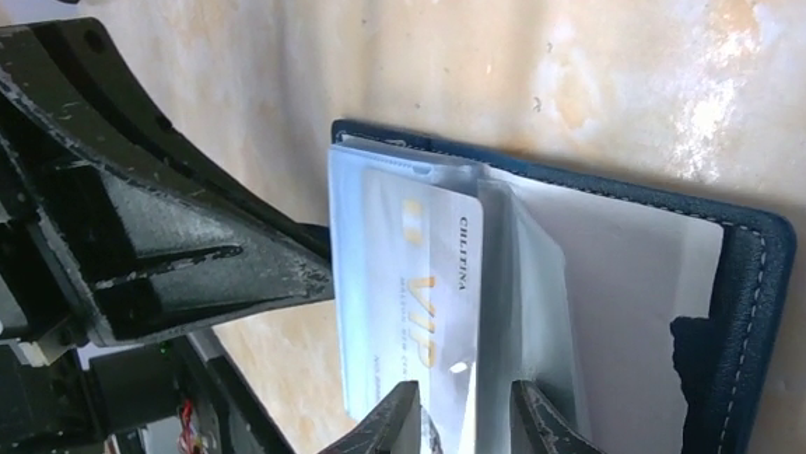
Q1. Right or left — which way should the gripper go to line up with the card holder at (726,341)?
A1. Right.

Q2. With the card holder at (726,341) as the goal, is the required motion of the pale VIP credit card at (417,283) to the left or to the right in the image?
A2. Right.

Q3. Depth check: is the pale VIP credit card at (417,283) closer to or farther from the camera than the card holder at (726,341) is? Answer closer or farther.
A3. Farther.

